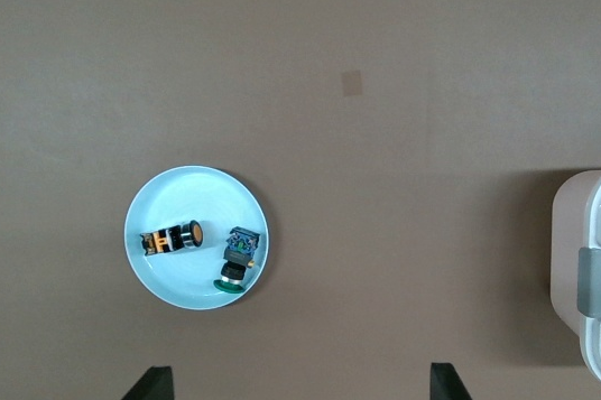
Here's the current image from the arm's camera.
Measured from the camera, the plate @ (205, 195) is 56 cm away.
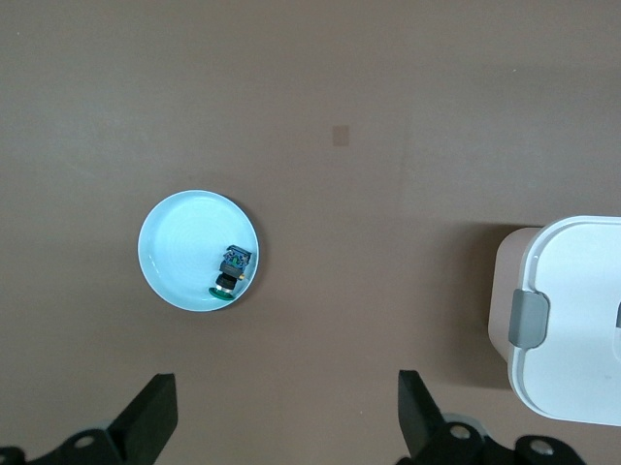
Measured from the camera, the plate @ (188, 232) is 58 cm away.
